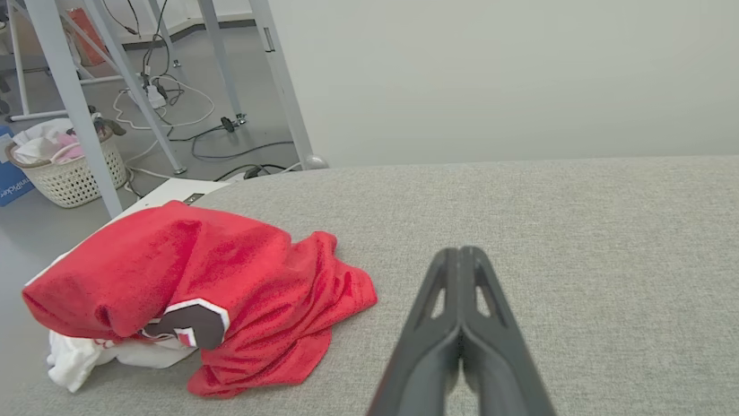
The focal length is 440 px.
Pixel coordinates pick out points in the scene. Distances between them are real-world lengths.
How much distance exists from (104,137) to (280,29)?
901 millimetres

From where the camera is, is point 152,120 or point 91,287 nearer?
point 91,287

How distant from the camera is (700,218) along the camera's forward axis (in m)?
0.304

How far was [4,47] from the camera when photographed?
226.1cm

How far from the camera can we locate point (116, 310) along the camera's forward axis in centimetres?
22.6

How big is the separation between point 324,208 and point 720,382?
33.4 centimetres

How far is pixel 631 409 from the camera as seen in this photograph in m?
0.202

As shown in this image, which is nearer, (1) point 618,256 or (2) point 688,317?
(2) point 688,317

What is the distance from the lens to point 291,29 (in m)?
0.671

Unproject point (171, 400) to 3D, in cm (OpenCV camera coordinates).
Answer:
(-11.9, 11.7, 27.9)

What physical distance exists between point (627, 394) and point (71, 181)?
145.4cm

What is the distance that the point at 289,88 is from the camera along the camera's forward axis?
73.0cm

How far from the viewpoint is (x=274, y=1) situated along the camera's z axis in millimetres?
653

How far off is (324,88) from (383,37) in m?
0.129

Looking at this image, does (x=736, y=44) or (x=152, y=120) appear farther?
(x=152, y=120)

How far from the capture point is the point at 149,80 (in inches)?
83.54

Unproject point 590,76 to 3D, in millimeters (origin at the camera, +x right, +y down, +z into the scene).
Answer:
(307, -186, 578)

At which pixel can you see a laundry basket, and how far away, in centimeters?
(64, 171), 129.2 centimeters
